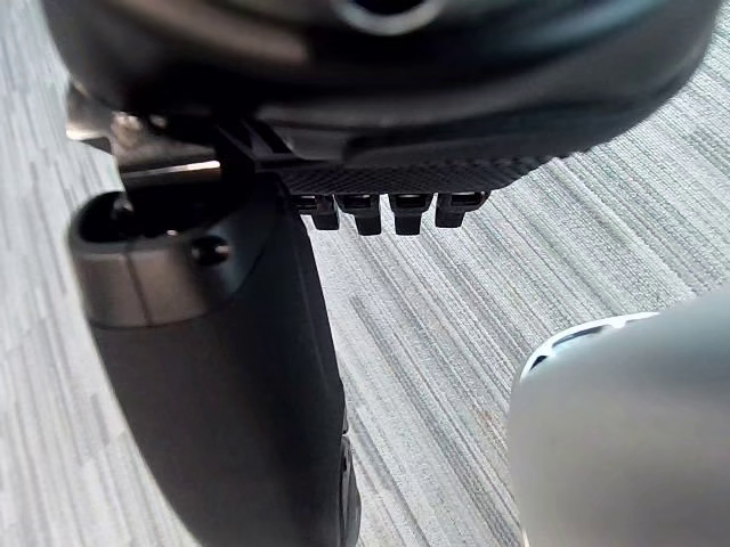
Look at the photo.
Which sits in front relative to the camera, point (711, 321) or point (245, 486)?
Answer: point (245, 486)
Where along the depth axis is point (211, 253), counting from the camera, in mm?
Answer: 46 mm
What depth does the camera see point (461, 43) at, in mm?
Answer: 42 mm
